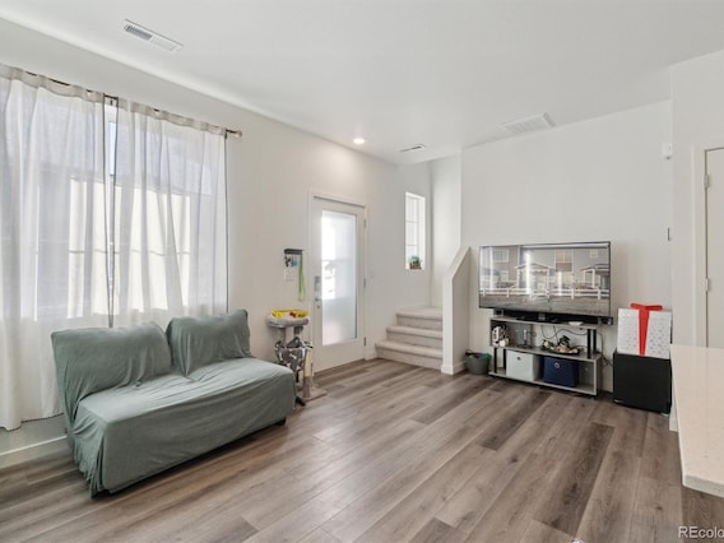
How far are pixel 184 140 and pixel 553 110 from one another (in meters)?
3.61

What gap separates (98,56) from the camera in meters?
2.78

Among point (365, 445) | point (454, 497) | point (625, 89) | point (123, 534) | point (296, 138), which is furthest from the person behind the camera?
point (296, 138)

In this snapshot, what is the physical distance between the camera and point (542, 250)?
13.6 ft

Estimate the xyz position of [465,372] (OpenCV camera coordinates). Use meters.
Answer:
(1.30, 1.27, 4.69)

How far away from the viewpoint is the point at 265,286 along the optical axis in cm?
393

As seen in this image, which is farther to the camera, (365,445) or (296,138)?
(296,138)

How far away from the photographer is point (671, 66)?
3.06 meters

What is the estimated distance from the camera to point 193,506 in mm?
2030

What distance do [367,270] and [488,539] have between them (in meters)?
3.68

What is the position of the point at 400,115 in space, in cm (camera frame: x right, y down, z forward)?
(41, -164, 393)

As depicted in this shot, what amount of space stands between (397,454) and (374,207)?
137 inches

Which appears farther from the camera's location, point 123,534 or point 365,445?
point 365,445

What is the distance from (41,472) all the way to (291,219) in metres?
2.92

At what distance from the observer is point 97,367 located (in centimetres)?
245

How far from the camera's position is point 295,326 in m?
3.88

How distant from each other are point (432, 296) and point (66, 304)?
5.29m

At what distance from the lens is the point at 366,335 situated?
5218mm

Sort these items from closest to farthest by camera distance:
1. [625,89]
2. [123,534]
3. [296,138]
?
[123,534]
[625,89]
[296,138]

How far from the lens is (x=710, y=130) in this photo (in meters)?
2.95

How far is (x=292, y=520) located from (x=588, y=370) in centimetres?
359

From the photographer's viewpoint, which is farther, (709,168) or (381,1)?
(709,168)

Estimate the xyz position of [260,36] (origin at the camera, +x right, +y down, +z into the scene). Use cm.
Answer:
(-71, -165, 259)
